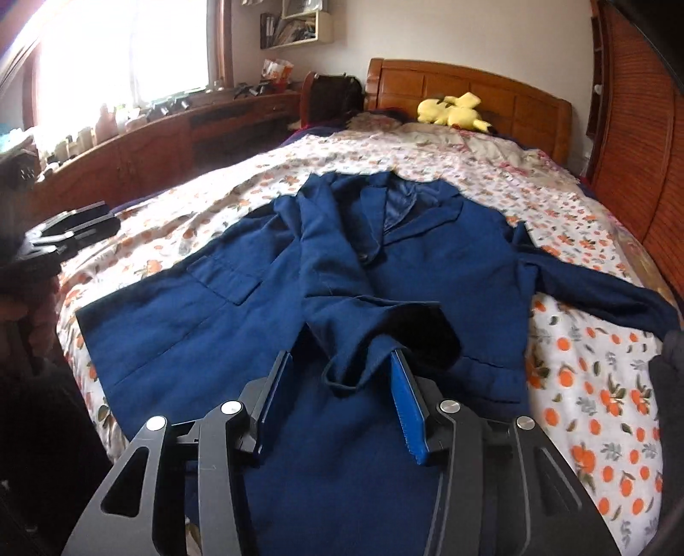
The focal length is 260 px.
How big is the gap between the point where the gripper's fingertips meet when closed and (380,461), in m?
0.089

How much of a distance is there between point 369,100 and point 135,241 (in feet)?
6.125

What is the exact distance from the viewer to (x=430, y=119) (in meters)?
1.316

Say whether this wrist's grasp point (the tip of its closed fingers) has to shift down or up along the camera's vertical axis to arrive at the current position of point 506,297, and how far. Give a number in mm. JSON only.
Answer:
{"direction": "up", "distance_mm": 28}

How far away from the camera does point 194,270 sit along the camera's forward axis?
0.340m

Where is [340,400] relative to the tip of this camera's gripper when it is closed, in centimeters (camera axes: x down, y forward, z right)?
(4.7, 6.1, -0.2)

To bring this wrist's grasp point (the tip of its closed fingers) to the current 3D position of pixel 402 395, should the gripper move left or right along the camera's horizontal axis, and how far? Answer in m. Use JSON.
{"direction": "right", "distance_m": 0.021}

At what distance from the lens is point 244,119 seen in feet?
4.268

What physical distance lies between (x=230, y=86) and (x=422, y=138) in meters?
1.496

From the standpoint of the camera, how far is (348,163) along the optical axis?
731 mm

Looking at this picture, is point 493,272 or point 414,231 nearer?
point 493,272

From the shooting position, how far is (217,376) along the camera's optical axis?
0.205 metres

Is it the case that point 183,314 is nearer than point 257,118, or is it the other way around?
point 183,314

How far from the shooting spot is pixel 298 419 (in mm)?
177

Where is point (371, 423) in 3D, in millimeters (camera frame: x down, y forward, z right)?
(97, 175, 22)

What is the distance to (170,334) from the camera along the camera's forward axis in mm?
248

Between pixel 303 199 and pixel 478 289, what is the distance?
0.315 m

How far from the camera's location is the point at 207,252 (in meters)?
0.369

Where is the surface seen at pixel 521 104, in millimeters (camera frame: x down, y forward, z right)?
(-1239, 1096, 1187)

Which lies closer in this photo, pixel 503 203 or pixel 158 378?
pixel 158 378

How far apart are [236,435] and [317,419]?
0.414 ft

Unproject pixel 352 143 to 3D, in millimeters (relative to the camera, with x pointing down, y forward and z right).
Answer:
(-631, 1003, 43)

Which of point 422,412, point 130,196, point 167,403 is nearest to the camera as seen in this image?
point 422,412

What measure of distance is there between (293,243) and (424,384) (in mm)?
314

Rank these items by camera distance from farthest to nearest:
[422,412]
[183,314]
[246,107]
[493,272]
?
[246,107] > [493,272] > [183,314] > [422,412]

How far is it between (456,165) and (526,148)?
91.0cm

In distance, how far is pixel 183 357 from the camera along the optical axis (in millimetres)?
225
